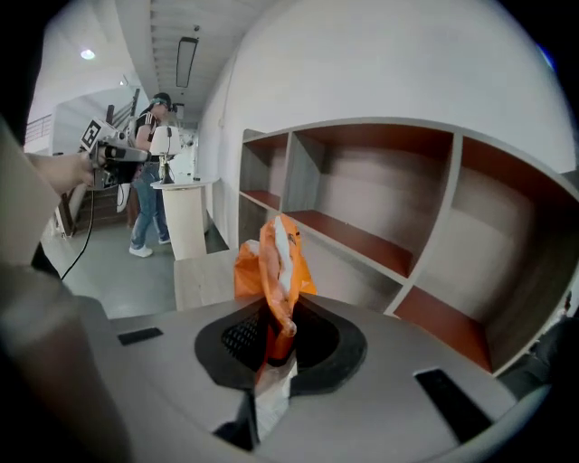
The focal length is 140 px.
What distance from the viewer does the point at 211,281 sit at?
0.503 metres

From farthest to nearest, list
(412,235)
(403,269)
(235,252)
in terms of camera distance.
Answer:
1. (235,252)
2. (412,235)
3. (403,269)

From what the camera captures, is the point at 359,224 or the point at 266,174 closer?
the point at 359,224

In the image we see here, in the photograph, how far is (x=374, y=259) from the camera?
0.652 ft

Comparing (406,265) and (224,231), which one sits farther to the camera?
(224,231)

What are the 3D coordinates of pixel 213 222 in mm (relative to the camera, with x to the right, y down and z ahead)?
(-1200, -70, 2046)

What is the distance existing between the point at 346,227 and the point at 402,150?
0.217 m

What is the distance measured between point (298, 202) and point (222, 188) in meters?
1.203

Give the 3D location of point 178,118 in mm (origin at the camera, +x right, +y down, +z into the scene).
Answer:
(-3414, -3412, 2901)

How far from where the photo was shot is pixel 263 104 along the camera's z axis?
1.861 feet

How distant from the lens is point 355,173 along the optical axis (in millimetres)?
314

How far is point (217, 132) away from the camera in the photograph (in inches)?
52.34

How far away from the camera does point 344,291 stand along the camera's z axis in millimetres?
382

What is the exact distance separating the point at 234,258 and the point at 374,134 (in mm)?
722

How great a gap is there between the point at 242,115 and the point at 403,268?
3.813 ft

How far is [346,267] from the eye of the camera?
36.8 cm

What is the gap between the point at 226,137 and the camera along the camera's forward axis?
1.068 metres
